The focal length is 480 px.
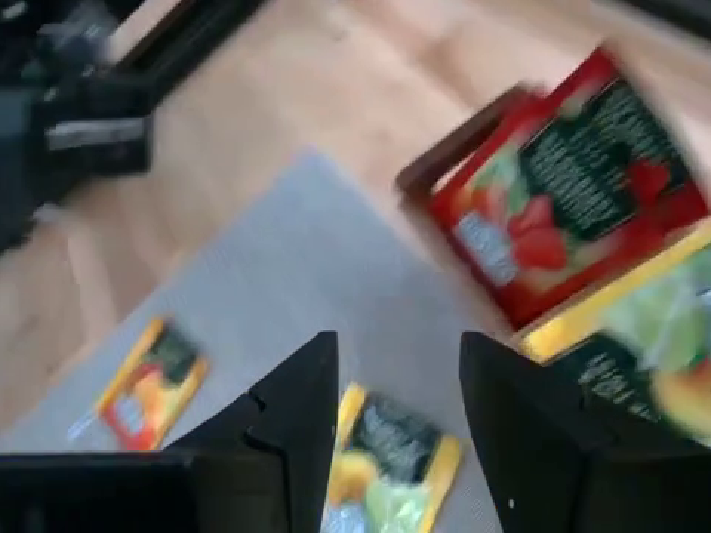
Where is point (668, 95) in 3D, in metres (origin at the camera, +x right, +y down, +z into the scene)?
(0.153, -0.083, 0.229)

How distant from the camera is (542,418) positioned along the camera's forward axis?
67 mm

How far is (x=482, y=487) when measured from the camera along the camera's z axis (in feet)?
0.663

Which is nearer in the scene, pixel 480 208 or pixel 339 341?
pixel 480 208

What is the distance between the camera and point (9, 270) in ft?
1.510

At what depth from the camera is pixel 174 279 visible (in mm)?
346

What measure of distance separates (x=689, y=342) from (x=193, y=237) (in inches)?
12.09

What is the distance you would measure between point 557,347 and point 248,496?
146 mm

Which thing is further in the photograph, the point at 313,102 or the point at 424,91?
the point at 313,102

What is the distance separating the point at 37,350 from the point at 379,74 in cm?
34.4

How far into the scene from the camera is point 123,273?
375mm

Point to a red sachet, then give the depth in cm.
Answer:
(553, 187), 17.0 cm

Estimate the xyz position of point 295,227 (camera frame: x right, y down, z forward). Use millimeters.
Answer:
(-38, -25, 309)

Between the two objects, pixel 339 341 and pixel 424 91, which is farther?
pixel 424 91

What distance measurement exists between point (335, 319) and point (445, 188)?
102 mm

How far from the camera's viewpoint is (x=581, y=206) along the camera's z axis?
16.5 centimetres

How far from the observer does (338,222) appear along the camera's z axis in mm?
295

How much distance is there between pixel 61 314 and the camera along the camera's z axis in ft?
1.289
